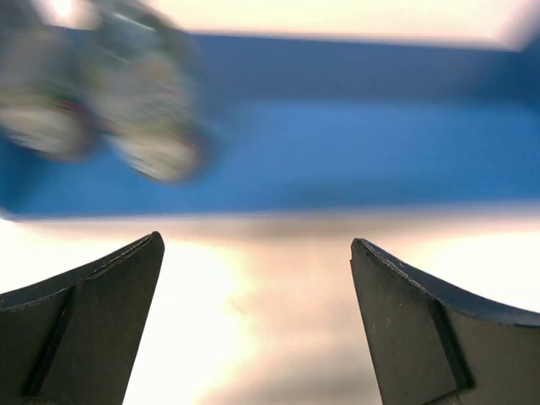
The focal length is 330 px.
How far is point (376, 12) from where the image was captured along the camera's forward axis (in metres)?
0.38

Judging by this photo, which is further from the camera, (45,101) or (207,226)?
(207,226)

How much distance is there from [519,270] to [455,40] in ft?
0.87

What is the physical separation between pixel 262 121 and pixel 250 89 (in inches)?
1.50

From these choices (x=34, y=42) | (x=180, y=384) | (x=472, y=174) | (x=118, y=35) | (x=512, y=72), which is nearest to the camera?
(x=118, y=35)

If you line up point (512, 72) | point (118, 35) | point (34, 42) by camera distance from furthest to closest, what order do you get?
1. point (512, 72)
2. point (34, 42)
3. point (118, 35)

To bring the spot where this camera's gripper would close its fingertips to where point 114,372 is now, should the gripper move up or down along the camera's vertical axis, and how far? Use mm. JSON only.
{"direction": "down", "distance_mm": 37}

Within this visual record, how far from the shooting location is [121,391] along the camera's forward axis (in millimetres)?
112

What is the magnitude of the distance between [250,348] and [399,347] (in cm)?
17.4

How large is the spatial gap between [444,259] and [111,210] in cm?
28.4

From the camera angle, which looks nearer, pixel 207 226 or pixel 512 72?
pixel 207 226

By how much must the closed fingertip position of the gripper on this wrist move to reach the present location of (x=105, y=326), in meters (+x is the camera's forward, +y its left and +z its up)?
(-0.049, 0.044, -0.020)

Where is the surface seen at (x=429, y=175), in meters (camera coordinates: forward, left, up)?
(0.305, -0.149, 0.027)

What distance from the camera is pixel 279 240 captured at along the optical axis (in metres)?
0.28

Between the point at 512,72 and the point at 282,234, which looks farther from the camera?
the point at 512,72

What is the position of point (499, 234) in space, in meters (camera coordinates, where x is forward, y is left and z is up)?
(0.300, -0.213, -0.027)

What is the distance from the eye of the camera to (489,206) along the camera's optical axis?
0.996 feet

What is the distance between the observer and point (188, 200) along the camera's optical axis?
273 millimetres

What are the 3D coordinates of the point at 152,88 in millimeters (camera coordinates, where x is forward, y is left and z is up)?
(170, 60, 60)

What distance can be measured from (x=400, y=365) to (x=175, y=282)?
0.20 metres

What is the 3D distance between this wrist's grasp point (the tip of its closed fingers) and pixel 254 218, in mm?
134

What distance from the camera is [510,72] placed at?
361 mm

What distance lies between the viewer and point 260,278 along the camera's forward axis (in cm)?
26.6

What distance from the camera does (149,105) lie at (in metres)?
0.18

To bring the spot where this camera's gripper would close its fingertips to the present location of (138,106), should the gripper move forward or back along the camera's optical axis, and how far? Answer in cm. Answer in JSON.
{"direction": "forward", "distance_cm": 2.7}

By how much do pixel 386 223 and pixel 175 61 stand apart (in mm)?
217

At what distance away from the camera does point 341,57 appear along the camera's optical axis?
34.5 cm
